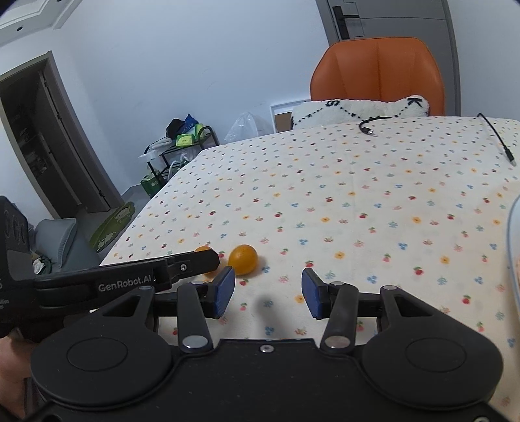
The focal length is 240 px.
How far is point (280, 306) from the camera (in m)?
0.172
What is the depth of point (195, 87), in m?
1.619
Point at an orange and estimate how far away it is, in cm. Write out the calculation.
Location: (242, 260)
Edges: (235, 248), (252, 271)
Size in the image = √((252 − 235)² + (271 − 248)²) = 29 px
Actual size ≈ 2.4 cm
Depth = focal length × actual size / size in the image = 240 × 2.4 / 29 = 19.9 cm
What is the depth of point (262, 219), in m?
0.263
